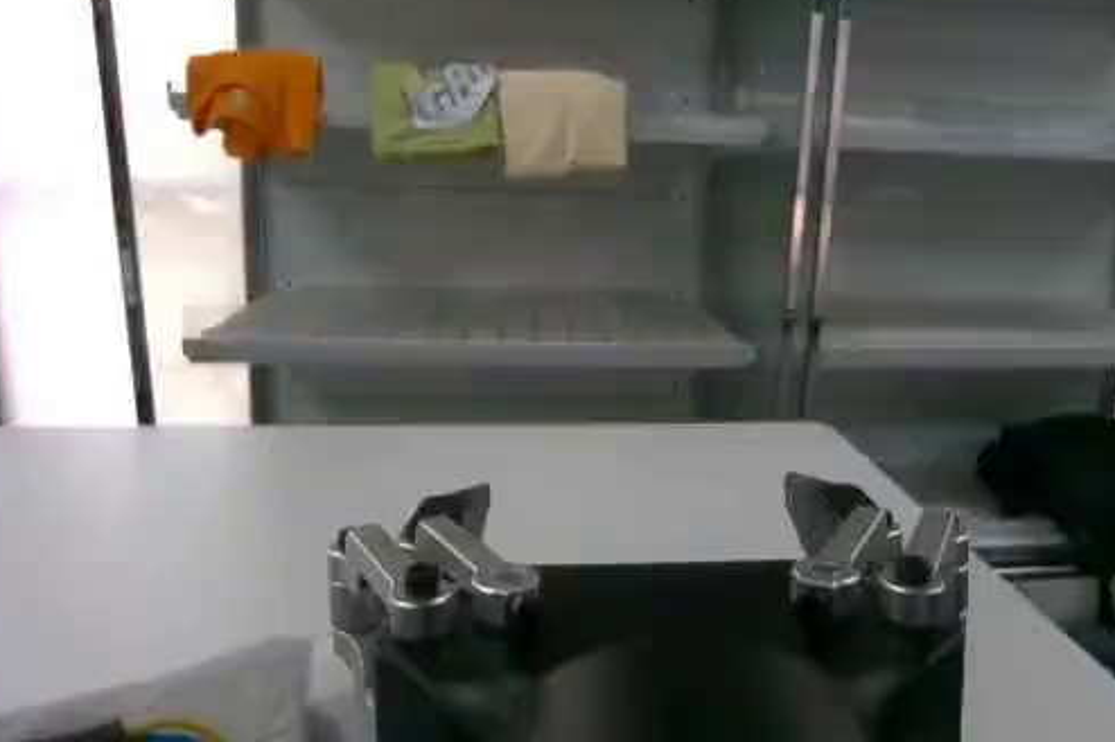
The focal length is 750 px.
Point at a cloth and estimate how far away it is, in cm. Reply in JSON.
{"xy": [258, 89], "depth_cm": 106.5}
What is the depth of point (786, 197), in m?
1.139
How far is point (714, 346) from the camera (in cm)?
125.6
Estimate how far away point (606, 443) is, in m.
0.645
